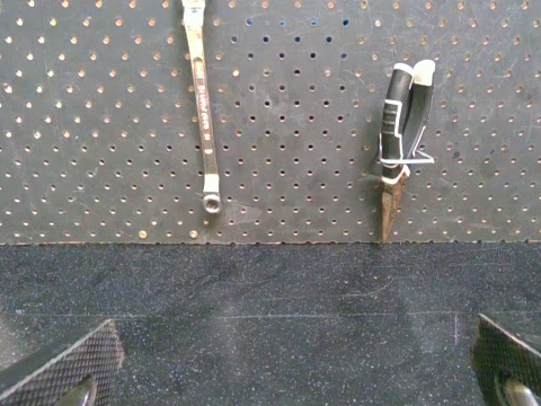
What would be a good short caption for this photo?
Hand tools hanging on a workshop board
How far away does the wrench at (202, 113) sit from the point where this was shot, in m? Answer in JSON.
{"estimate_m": 0.316}
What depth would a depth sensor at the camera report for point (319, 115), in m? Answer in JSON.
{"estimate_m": 0.323}
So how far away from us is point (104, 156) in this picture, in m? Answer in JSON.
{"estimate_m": 0.345}
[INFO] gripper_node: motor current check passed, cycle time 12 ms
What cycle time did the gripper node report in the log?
The log reports a cycle time of 12 ms.
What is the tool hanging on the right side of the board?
A pair of pliers
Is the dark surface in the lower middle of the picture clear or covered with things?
It is clear, with nothing lying on it between the gripper fingers.
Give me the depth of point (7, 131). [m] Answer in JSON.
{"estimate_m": 0.337}
